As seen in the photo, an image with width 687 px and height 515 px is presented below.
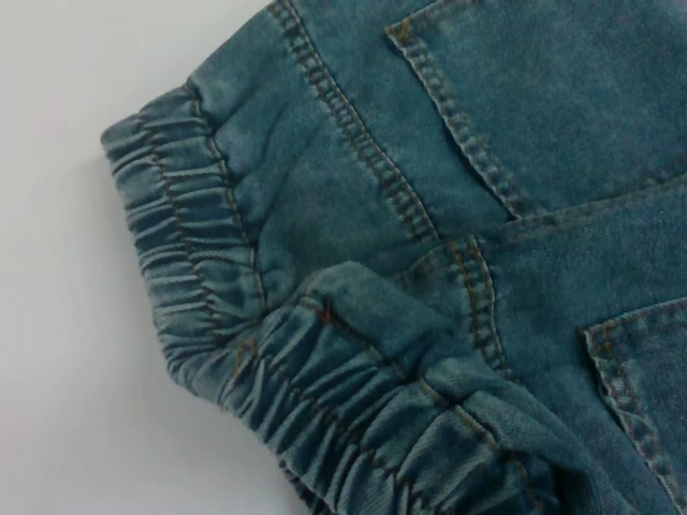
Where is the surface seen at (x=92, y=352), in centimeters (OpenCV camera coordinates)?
(-9.6, 3.7, 26.1)

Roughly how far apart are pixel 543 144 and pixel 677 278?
0.073 metres

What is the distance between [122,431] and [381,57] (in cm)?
19.0

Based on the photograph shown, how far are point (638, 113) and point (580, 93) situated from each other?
0.080 ft

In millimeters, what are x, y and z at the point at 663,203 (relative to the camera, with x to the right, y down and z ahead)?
(127, -22, 254)

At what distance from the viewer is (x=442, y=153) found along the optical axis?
0.895ft

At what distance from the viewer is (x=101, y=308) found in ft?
0.875

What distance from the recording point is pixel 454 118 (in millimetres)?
278

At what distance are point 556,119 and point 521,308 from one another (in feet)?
0.277

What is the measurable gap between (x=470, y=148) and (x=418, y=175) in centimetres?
2.6

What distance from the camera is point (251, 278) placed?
0.260 m

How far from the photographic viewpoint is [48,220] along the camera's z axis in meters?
0.283

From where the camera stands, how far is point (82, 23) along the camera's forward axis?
1.036ft

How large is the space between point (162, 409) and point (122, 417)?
0.015 m

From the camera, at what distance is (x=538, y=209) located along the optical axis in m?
0.260

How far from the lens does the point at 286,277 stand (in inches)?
10.19

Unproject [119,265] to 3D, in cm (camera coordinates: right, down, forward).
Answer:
(-8.9, 0.2, 27.2)

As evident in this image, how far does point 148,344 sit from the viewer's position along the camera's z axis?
260 millimetres
